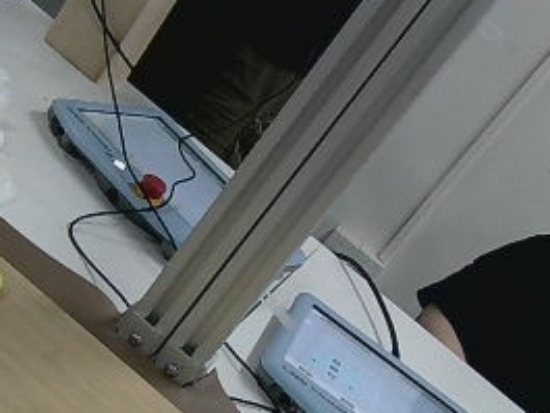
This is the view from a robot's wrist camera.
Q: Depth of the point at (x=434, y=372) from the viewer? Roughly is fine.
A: That's 1.2m.
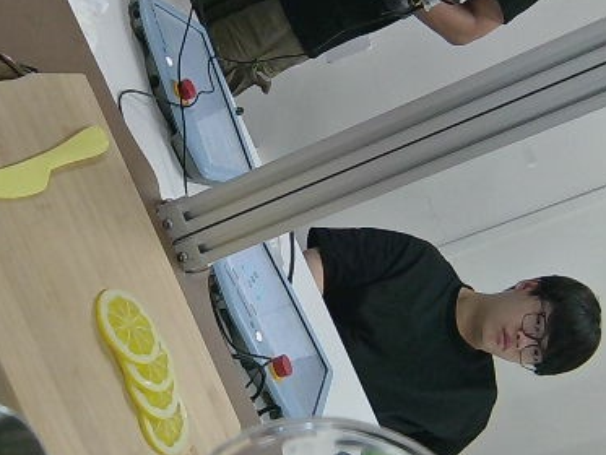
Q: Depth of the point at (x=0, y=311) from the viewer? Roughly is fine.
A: That's 0.4m.
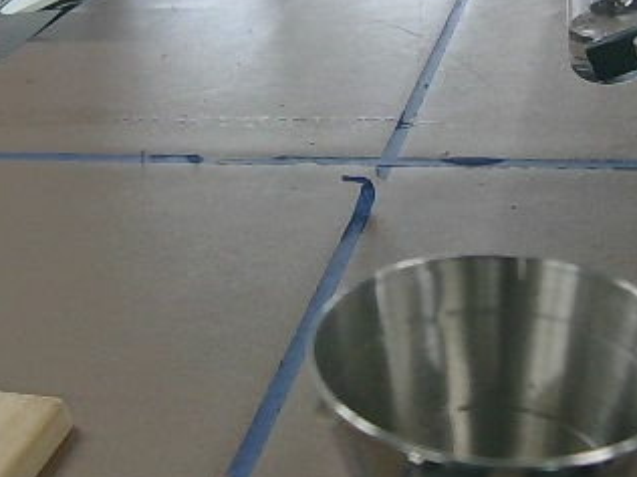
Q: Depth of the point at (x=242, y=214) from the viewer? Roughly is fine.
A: That's 0.6m.
